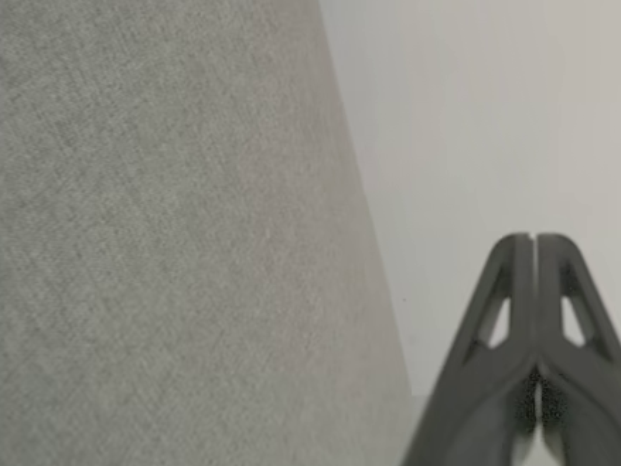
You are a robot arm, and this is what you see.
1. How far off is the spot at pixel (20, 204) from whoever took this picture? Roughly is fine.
21 centimeters.
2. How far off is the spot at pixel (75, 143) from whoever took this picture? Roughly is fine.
22 centimeters.
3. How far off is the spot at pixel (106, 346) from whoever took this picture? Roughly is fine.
24 centimeters.
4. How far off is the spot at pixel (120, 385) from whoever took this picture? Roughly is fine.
24 centimeters.
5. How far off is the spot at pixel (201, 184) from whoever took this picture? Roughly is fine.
28 centimeters.
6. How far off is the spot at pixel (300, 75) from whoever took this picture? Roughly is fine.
37 centimeters.
